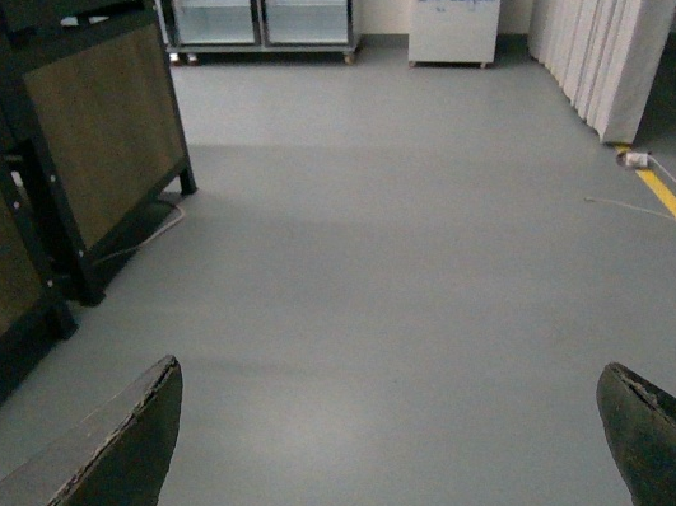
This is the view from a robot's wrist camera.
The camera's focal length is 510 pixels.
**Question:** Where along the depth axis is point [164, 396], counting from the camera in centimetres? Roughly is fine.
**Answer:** 9 cm

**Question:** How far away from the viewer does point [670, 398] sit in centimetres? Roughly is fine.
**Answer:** 8 cm

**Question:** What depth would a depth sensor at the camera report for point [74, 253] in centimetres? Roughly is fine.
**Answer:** 115 cm

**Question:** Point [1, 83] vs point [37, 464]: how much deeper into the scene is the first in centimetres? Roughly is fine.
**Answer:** 90 cm

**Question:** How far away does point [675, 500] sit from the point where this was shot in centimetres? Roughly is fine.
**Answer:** 8 cm

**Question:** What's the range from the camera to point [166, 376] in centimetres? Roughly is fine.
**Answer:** 9 cm

